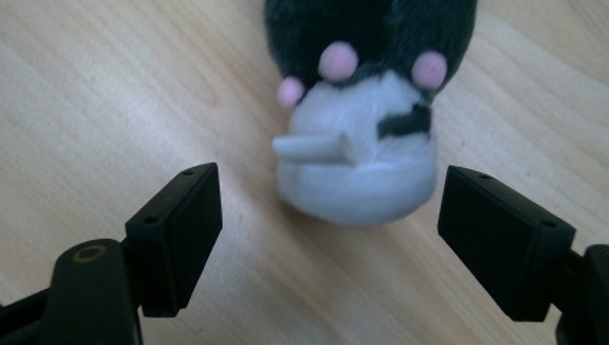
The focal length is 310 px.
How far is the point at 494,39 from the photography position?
0.13m

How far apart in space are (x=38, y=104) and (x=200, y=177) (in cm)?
10.4

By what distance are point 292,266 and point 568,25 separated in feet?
0.52

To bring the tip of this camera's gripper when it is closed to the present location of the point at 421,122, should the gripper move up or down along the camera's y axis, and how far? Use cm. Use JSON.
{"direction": "up", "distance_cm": 2.1}

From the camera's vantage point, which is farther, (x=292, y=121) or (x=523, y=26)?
(x=523, y=26)

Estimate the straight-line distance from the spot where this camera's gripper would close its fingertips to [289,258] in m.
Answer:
0.04

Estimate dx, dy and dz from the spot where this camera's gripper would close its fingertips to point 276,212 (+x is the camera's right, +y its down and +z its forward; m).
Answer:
(-0.021, 0.011, 0.026)

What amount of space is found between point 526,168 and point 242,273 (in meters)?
0.14

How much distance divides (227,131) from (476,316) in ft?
0.46

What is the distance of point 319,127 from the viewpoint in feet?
0.29

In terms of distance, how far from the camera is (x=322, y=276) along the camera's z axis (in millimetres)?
141

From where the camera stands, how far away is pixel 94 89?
0.13 metres

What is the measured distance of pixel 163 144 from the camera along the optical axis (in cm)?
13.6

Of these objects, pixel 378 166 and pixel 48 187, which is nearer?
pixel 378 166

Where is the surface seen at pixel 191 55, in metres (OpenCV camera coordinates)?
(-0.048, -0.050, 0.133)

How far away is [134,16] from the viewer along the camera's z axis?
0.13 m

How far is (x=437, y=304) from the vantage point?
0.14 metres

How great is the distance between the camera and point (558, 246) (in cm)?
6.4

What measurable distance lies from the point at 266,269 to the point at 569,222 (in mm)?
139

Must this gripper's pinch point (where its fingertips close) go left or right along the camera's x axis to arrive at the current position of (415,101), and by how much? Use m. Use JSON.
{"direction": "right", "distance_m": 0.023}

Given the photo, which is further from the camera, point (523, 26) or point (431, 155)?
point (523, 26)

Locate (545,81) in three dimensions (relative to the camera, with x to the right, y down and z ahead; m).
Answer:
(0.106, -0.040, 0.136)

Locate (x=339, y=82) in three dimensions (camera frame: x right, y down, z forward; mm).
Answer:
(10, -26, 89)

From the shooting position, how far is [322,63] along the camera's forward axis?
9.0 cm

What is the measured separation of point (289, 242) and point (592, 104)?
14.7 centimetres
